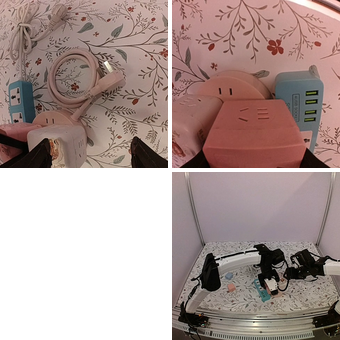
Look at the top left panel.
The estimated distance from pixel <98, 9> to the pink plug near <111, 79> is 6.1 inches.
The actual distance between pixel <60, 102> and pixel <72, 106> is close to 1.0 inches.
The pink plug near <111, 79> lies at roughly 6.2 inches from the camera.
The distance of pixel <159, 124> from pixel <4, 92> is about 13.9 inches.
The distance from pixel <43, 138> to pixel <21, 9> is 13.3 inches.
